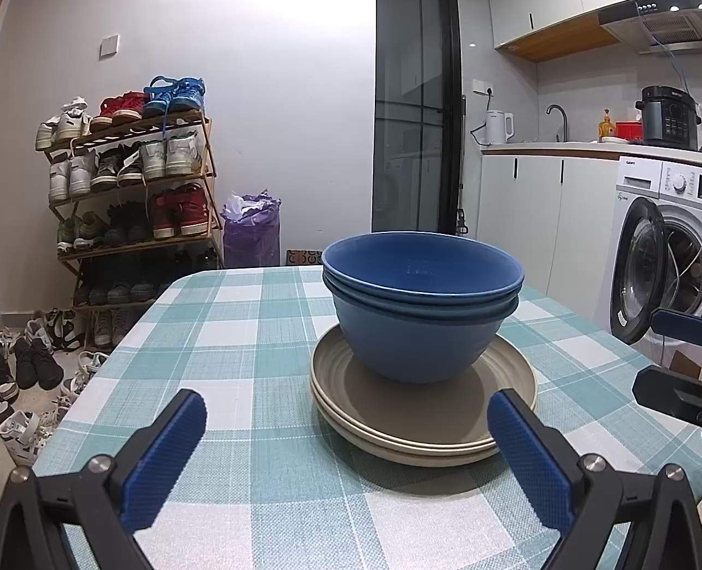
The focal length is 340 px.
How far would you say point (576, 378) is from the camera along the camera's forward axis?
0.306m

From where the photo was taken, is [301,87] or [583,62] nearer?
[301,87]

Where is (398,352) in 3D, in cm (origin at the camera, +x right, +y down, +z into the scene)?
(3.3, 4.7, 23.2)

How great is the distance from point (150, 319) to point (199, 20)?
1351 millimetres

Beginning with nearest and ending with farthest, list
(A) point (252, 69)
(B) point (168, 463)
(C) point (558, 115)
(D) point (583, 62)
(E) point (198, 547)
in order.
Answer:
(B) point (168, 463) → (E) point (198, 547) → (A) point (252, 69) → (D) point (583, 62) → (C) point (558, 115)

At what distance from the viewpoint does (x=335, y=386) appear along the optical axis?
0.894 ft

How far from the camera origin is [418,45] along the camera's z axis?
1.795m

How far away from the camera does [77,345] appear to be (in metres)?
1.074

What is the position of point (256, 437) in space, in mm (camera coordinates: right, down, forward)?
(-74, 119, 236)

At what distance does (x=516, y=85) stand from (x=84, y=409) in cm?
277.8

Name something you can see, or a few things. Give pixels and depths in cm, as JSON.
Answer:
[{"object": "table", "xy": [251, 345], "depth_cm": 37.9}]

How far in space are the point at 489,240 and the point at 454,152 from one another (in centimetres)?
63.6

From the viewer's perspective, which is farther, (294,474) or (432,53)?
(432,53)

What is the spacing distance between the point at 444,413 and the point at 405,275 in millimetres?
152

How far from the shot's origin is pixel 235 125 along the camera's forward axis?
118.8cm

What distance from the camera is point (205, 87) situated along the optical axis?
110.4 cm

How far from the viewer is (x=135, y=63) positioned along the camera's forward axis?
98.6 cm

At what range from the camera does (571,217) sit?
1357 mm
